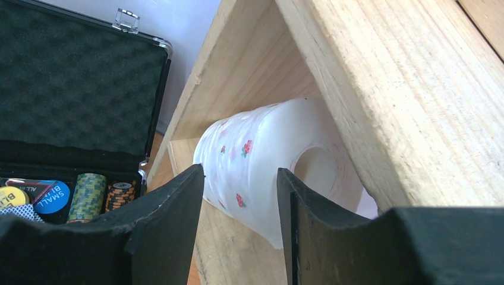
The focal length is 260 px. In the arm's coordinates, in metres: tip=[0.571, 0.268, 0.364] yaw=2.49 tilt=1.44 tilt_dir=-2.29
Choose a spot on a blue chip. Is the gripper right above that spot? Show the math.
Blue chip: at (51, 196)
Going straight down, the gripper lands at: (239, 171)
Gap right in the image ≈ -0.156 m
Gap up in the image ≈ 0.057 m, after correcting for the viewing angle (in raw pixels, the point is below the landing spot)
Image right, in the arm's axes = (cos(yaw), sin(yaw)) = (cos(2.49), sin(2.49)) = (-0.795, 0.606)
Image up, in the arm's axes = (-sin(yaw), cos(yaw)) = (-0.606, -0.795)
Move = gap right × image right + gap up × image up = -0.156 × (-0.795, 0.606) + 0.057 × (-0.606, -0.795) = (0.089, -0.140) m
Goal = tip + move = (0.571, 0.268) + (0.089, -0.140) = (0.660, 0.128) m
Length of the move = √(0.089² + (-0.140)²) = 0.166 m
Lined up (within 0.02 m)? 0.166 ≥ 0.02, so no
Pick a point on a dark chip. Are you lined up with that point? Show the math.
Dark chip: at (25, 186)
Going straight down, the gripper lands at: (239, 171)
Gap right in the image ≈ -0.189 m
Gap up in the image ≈ 0.067 m, after correcting for the viewing angle (in raw pixels, the point is below the landing spot)
Image right, in the arm's axes = (cos(yaw), sin(yaw)) = (cos(2.49), sin(2.49)) = (-0.795, 0.606)
Image up, in the arm's axes = (-sin(yaw), cos(yaw)) = (-0.606, -0.795)
Move = gap right × image right + gap up × image up = -0.189 × (-0.795, 0.606) + 0.067 × (-0.606, -0.795) = (0.110, -0.168) m
Goal = tip + move = (0.571, 0.268) + (0.110, -0.168) = (0.681, 0.100) m
Length of the move = √(0.110² + (-0.168)²) = 0.201 m
Lined up (within 0.02 m)? 0.201 ≥ 0.02, so no
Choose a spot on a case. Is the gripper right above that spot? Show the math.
Case: at (77, 77)
Going straight down, the gripper lands at: (239, 171)
Gap right in the image ≈ -0.151 m
Gap up in the image ≈ 0.177 m
Image right, in the arm's axes = (cos(yaw), sin(yaw)) = (cos(2.49), sin(2.49)) = (-0.795, 0.606)
Image up, in the arm's axes = (-sin(yaw), cos(yaw)) = (-0.606, -0.795)
Move = gap right × image right + gap up × image up = -0.151 × (-0.795, 0.606) + 0.177 × (-0.606, -0.795) = (0.013, -0.232) m
Goal = tip + move = (0.571, 0.268) + (0.013, -0.232) = (0.584, 0.036) m
Length of the move = √(0.013² + (-0.232)²) = 0.232 m
Lined up (within 0.02 m)? 0.232 ≥ 0.02, so no
